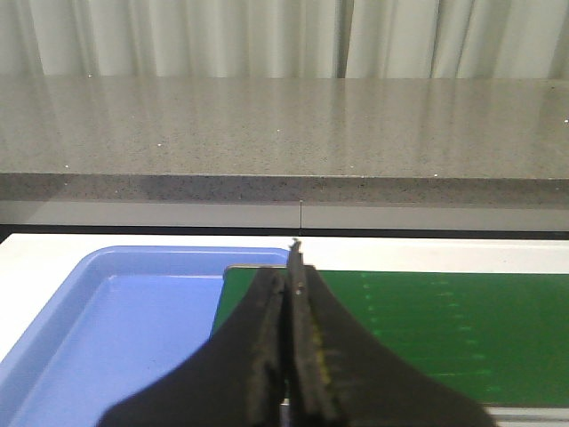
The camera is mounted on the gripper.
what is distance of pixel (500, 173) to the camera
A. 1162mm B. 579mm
B.
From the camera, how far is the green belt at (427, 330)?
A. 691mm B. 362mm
B.
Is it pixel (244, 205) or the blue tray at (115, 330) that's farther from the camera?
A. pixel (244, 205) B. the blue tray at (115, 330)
A.
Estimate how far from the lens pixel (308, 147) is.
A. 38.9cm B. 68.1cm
B.
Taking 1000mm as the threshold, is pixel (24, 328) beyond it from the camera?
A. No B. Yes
A.
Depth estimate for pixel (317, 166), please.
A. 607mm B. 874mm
A.
